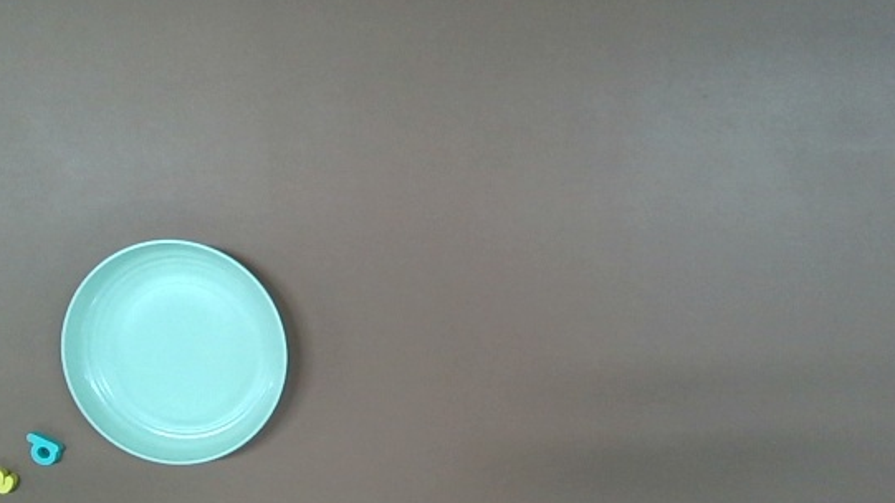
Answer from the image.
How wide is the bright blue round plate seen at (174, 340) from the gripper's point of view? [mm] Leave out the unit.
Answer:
198
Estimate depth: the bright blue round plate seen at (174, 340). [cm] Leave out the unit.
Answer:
57.4
